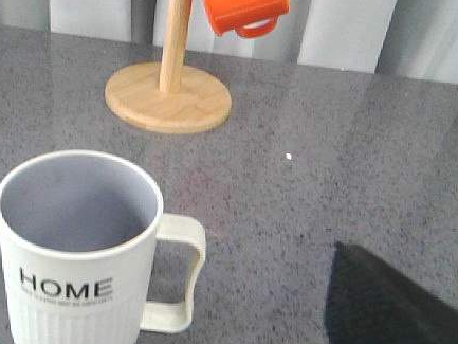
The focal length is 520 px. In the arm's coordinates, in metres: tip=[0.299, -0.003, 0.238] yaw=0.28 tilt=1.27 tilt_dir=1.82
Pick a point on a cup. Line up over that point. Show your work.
Cup: pixel (84, 256)
Spot straight below the gripper: below the image
Error right in the image ≈ -0.029 m
Error up in the image ≈ 0.079 m
Image right, in the arm's axes = (cos(yaw), sin(yaw)) = (cos(0.28), sin(0.28)) = (0.961, 0.276)
Image up, in the arm's axes = (-sin(yaw), cos(yaw)) = (-0.276, 0.961)
Move = error right * image right + error up * image up = -0.029 * (0.961, 0.276) + 0.079 * (-0.276, 0.961) = (-0.050, 0.068) m
Target = tip + move = (0.299, -0.003) + (-0.050, 0.068) = (0.249, 0.065) m
Length of the move = sqrt((-0.050)^2 + 0.068^2) = 0.084 m
Lined up before the move (within 0.02 m)? 0.084 >= 0.02, so no
